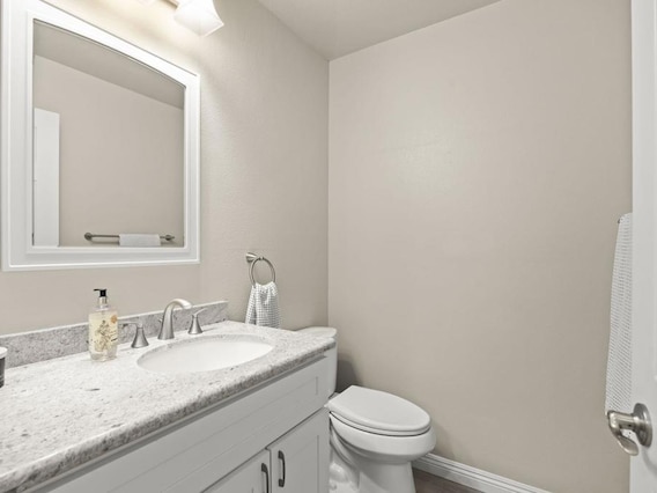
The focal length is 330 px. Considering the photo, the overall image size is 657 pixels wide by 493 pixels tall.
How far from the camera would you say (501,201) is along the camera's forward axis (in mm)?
1699

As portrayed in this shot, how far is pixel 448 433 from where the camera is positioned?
181 cm

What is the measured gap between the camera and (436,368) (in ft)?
6.05

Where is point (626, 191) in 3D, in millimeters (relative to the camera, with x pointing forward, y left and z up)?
(1459, -1256, 232)

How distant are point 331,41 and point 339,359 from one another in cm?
198

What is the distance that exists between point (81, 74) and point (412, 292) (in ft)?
5.72

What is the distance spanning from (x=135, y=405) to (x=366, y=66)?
6.98 feet

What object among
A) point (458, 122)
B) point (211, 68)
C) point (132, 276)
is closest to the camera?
point (132, 276)

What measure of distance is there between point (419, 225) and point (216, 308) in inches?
46.3

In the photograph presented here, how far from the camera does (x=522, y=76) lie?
1.65 m

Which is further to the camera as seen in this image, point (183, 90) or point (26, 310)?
point (183, 90)

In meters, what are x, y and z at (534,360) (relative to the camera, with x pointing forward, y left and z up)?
(1.62, -0.98, -0.54)

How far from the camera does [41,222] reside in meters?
0.93

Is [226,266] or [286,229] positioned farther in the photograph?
[286,229]

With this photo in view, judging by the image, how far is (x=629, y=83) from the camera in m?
1.45

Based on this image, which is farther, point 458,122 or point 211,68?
point 458,122

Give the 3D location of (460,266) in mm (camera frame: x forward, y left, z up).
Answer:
(1795, -700, -108)

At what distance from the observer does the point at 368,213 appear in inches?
81.5

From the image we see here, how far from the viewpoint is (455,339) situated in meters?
1.80

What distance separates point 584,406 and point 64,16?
244 centimetres

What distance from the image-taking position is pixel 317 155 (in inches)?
83.2

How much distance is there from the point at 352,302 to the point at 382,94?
129cm

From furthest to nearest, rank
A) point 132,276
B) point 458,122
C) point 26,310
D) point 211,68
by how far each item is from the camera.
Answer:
1. point 458,122
2. point 211,68
3. point 132,276
4. point 26,310
